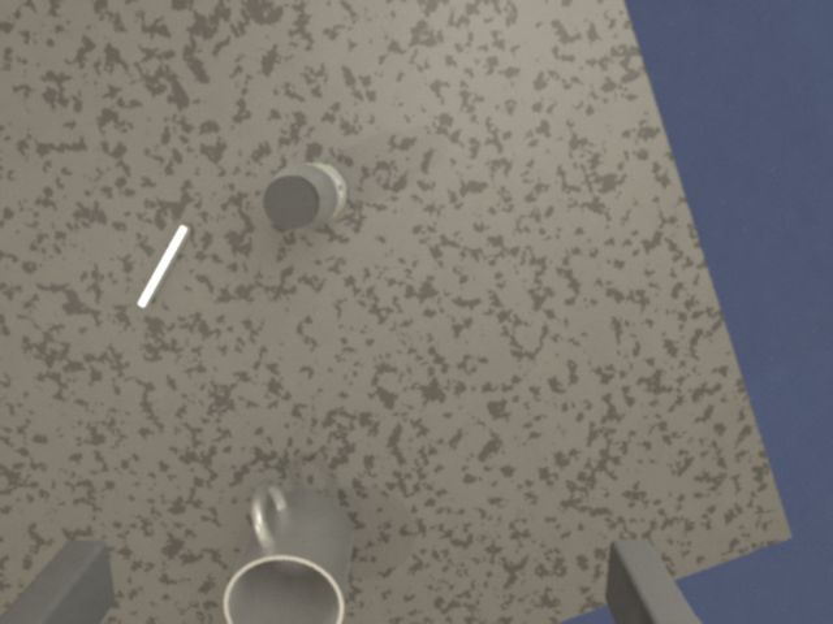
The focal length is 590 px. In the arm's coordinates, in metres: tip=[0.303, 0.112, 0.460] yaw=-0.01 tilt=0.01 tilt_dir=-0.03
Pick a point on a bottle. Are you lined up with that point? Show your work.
Bottle: at (303, 199)
Going straight down, the gripper lands at: (395, 258)
Gap right in the image ≈ -0.050 m
Gap up in the image ≈ 0.055 m
Image right, in the arm's axes = (cos(yaw), sin(yaw)) = (cos(-0.01), sin(-0.01)) = (1.000, -0.010)
Image up, in the arm's axes = (-sin(yaw), cos(yaw)) = (0.010, 1.000)
Move = gap right · image right + gap up · image up = -0.050 · (1.000, -0.010) + 0.055 · (0.010, 1.000) = (-0.049, 0.056) m
Goal = tip + move = (0.303, 0.112) + (-0.049, 0.056) = (0.254, 0.168) m
Length of the move = √((-0.049)² + 0.056²) = 0.074 m
Lined up (within 0.02 m)? 0.074 ≥ 0.02, so no
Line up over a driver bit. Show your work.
Driver bit: at (164, 265)
Going straight down, the gripper lands at: (395, 258)
Gap right in the image ≈ -0.181 m
Gap up in the image ≈ -0.005 m
Image right, in the arm's axes = (cos(yaw), sin(yaw)) = (cos(-0.01), sin(-0.01)) = (1.000, -0.010)
Image up, in the arm's axes = (-sin(yaw), cos(yaw)) = (0.010, 1.000)
Move = gap right · image right + gap up · image up = -0.181 · (1.000, -0.010) + (-0.005) · (0.010, 1.000) = (-0.181, -0.003) m
Goal = tip + move = (0.303, 0.112) + (-0.181, -0.003) = (0.122, 0.109) m
Length of the move = √((-0.181)² + (-0.003)²) = 0.181 m
Already lined up (within 0.02 m)? 0.181 ≥ 0.02, so no
